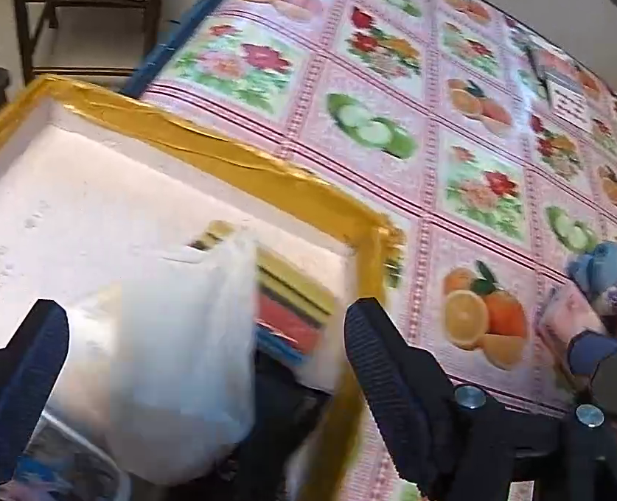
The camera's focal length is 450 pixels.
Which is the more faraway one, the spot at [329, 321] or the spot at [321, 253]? The spot at [321, 253].
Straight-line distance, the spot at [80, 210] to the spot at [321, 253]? 13.0 centimeters.
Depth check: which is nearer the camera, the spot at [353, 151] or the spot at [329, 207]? The spot at [329, 207].
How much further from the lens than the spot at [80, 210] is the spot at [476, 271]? 9.1 centimeters.
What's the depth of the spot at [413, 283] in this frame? 27.6 centimeters.
